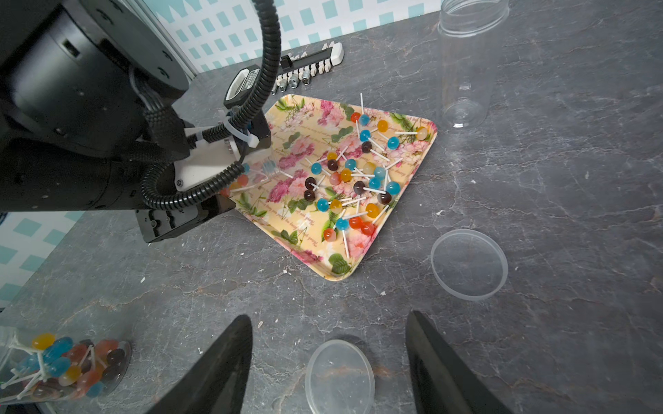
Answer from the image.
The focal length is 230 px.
the candies from gripper fingertips: 204mm.
gap fingertips the flowered tray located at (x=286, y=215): 214mm.
